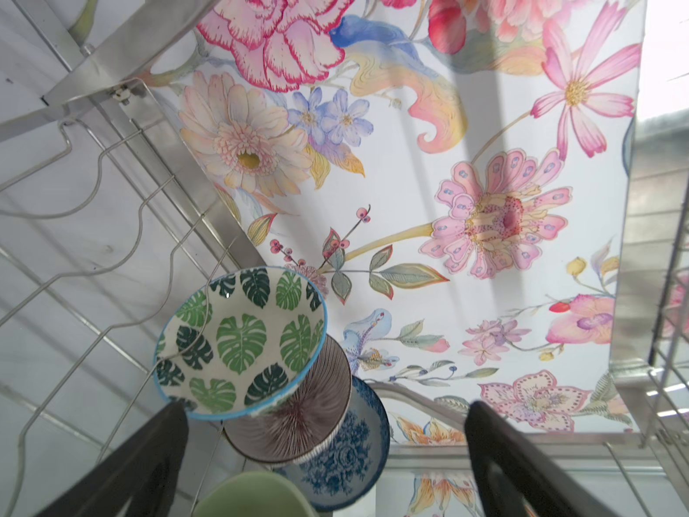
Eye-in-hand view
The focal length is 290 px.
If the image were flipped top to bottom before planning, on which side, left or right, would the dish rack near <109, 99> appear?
left

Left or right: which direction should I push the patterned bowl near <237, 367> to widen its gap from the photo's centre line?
left

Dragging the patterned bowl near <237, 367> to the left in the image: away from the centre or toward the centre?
away from the centre

